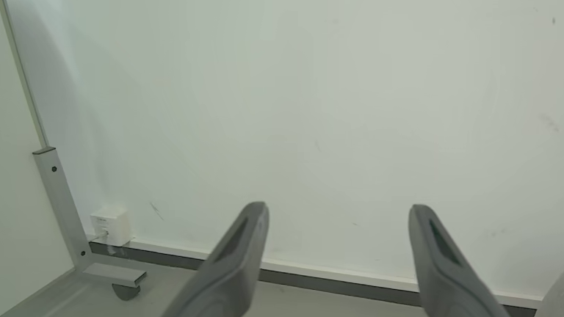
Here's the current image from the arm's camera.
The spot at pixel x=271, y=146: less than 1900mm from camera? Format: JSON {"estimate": true}
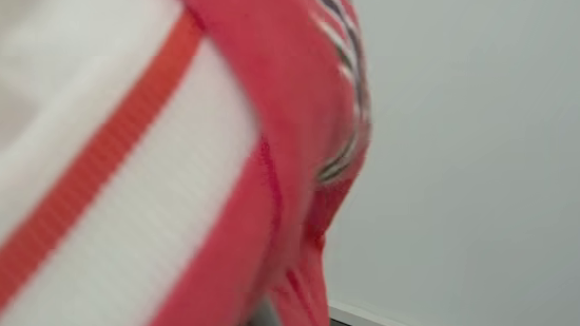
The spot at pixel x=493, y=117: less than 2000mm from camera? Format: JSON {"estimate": true}
